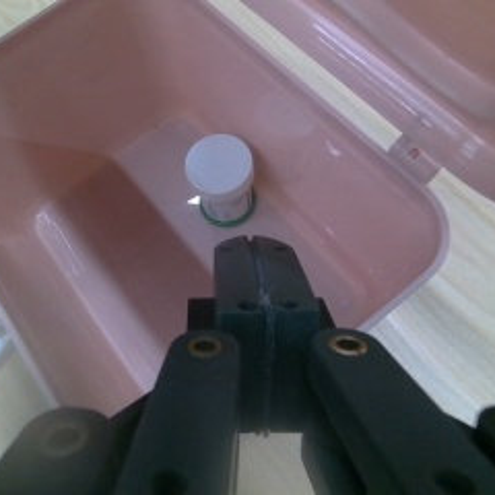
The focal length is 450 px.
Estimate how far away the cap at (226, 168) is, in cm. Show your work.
True span ≈ 3.9 cm
Opposite edges: (186, 168), (252, 168)
Span in pixels = 252 - 186 = 66 px
Depth = focal length · true span / span in pixels = 450 · 3.9 / 66 = 26.6 cm
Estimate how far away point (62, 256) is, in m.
0.316
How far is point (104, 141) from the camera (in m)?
0.321
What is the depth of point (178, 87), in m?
0.317
